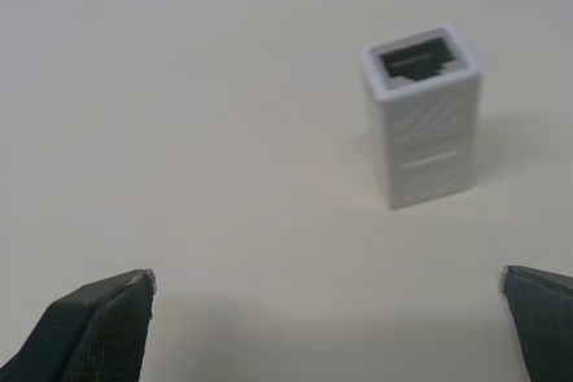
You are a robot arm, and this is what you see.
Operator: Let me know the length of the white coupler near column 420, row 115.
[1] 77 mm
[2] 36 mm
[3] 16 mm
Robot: [2] 36 mm
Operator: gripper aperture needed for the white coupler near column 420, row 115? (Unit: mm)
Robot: 20 mm.
